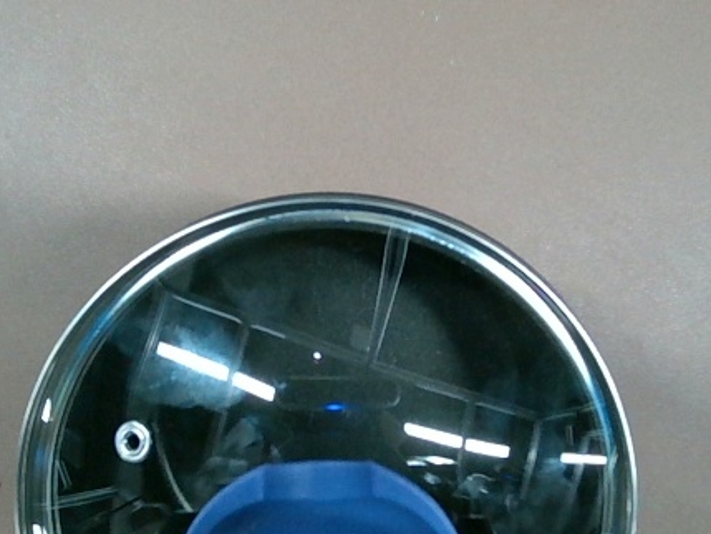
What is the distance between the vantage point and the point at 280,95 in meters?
0.255

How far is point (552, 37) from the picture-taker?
254mm

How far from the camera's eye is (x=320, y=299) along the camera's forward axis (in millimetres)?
176

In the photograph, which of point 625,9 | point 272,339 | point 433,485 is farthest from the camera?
point 625,9

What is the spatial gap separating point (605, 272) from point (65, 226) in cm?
21.5

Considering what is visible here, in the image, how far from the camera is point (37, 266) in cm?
25.8

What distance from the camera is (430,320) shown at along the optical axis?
178 mm

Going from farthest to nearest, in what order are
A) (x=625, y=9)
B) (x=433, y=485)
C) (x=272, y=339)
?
(x=625, y=9)
(x=272, y=339)
(x=433, y=485)

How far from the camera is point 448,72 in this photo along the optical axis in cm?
25.4

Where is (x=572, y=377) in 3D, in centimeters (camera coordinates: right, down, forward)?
(5.8, 3.0, 16.9)

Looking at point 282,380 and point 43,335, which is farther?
point 43,335

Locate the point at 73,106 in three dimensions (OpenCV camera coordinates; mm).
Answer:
(-109, -61, 256)

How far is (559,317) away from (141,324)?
111 millimetres

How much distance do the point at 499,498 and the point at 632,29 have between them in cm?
18.8

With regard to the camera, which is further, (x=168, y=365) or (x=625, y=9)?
(x=625, y=9)

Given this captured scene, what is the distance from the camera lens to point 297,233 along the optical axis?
0.577 feet

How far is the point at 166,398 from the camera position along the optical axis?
0.173 meters

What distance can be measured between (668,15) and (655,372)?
0.457 feet

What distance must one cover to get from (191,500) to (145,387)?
33 mm

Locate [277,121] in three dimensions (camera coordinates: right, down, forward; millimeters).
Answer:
(-30, -56, 255)

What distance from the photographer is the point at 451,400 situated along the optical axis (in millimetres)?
177

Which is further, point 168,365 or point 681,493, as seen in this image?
point 681,493

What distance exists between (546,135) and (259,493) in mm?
187
